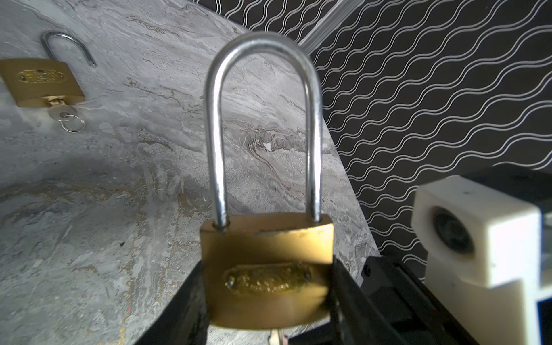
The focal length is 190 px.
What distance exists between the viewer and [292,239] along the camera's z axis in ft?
0.27

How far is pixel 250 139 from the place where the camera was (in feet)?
1.21

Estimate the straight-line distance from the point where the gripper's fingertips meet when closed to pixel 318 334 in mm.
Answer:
43

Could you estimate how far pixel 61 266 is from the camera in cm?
16.4

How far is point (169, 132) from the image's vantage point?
0.875ft

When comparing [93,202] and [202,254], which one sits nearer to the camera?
[202,254]

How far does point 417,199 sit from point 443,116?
20.33 inches

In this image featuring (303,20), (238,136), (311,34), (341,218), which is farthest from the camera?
(311,34)

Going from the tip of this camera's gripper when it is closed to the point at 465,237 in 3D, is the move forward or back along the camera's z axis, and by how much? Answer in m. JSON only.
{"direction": "back", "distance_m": 0.017}

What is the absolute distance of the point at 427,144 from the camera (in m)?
0.49

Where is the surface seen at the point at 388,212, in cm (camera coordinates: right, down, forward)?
(34.3, 14.1, 56.3)

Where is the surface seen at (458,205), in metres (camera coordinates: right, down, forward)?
(0.073, 0.016, 0.075)

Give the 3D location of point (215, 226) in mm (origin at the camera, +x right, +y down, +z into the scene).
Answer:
(-24, 26, 84)

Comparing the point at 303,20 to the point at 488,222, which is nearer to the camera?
the point at 488,222

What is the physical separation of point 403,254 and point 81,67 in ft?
2.50

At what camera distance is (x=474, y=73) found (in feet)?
1.38

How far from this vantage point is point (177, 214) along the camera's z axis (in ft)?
0.78

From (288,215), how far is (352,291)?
37mm

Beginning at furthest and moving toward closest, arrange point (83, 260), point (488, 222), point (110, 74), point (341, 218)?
point (341, 218) > point (110, 74) > point (83, 260) > point (488, 222)

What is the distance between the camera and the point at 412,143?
0.51m

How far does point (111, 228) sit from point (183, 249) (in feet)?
0.24

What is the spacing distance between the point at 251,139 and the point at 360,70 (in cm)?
43.6

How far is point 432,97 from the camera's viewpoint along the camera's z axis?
0.47m

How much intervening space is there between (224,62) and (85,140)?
8.71 inches

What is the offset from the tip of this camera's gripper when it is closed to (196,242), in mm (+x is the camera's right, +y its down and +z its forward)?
(-92, 44, 146)

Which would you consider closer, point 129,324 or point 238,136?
point 129,324

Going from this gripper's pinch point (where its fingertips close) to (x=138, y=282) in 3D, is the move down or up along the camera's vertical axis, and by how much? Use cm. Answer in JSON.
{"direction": "down", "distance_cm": 6.2}
